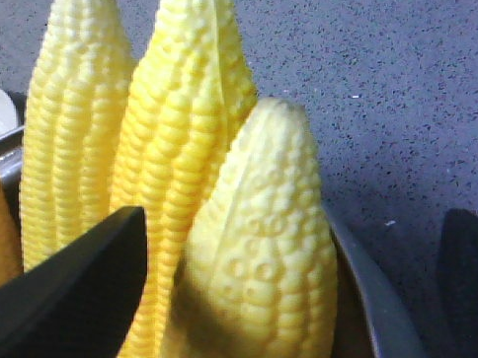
Measured at the fingertips, my distance to the corn at <83, 70> is 8.9 centimetres.
